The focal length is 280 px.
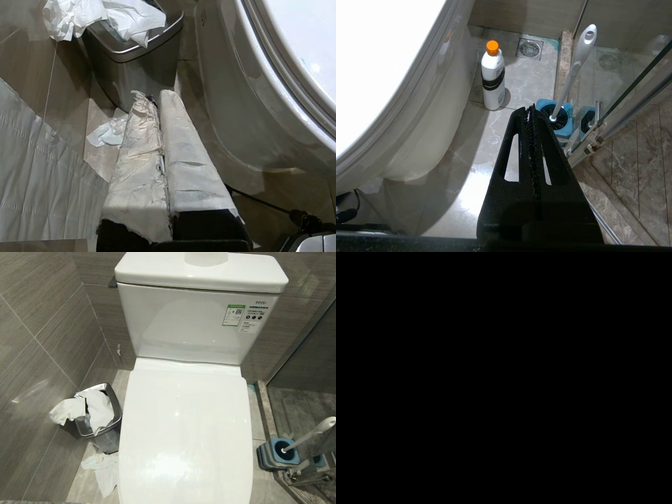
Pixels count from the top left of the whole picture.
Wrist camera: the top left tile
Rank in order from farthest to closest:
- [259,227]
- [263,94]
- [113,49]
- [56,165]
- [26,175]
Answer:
1. [259,227]
2. [113,49]
3. [263,94]
4. [56,165]
5. [26,175]

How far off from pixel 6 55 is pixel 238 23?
313 mm

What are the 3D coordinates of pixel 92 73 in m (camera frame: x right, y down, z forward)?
(-0.227, -0.159, 0.831)

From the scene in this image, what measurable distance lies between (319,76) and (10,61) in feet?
1.175

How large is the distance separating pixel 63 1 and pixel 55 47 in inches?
3.65

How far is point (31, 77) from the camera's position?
0.406 m

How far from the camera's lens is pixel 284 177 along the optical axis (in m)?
0.774

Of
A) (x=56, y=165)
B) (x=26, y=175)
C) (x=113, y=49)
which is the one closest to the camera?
(x=26, y=175)

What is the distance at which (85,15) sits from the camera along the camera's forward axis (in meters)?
0.524

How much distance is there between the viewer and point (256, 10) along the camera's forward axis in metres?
0.370

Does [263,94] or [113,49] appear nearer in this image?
[263,94]

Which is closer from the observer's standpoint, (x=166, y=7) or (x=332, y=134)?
(x=332, y=134)

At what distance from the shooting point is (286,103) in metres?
0.347

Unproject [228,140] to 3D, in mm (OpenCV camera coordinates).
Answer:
(148, 37, 751)

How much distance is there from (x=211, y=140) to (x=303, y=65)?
48.5 cm

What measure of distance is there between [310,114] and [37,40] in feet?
1.280

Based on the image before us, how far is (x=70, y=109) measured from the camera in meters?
0.627

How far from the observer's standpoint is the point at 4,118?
0.570ft

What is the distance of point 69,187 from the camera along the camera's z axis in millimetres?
336

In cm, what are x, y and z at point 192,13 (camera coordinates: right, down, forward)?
(7.9, -37.7, 96.2)

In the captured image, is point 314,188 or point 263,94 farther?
point 314,188

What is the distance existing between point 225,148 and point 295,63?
0.464m

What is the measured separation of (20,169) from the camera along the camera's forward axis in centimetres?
20.2
